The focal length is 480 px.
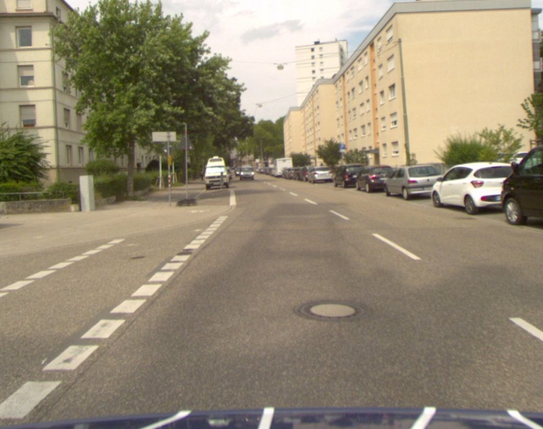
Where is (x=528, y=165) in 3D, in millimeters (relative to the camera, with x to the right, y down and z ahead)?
(6033, -1163, 11099)

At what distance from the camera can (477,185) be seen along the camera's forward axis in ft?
45.3

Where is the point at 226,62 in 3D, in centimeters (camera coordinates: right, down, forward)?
(-242, -824, 2515)

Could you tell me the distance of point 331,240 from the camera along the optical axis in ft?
32.5

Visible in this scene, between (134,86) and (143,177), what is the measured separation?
10.0 metres

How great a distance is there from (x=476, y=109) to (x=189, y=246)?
39999 mm

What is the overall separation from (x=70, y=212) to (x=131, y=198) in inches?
273

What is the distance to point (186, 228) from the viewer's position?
13406mm

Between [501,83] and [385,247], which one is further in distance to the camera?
[501,83]

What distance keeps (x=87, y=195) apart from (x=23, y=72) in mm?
22263

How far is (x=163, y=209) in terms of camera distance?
19.4 metres

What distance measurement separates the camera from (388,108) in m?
47.2

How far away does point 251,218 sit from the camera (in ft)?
49.8

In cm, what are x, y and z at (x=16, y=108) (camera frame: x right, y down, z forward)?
(-1926, -806, 3533)

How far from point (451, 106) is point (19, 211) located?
3712 cm

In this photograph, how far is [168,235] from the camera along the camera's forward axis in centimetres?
1213

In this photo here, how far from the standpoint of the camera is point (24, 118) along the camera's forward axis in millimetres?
35599

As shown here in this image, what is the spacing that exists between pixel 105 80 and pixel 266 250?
18404 millimetres

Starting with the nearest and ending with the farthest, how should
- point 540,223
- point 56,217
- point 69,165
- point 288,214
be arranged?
point 540,223 < point 288,214 < point 56,217 < point 69,165

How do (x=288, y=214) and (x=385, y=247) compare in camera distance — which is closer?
(x=385, y=247)

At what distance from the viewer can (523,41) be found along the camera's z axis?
42231 mm

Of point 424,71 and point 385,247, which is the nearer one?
point 385,247

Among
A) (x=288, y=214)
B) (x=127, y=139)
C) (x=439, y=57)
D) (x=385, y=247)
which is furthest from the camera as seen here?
(x=439, y=57)
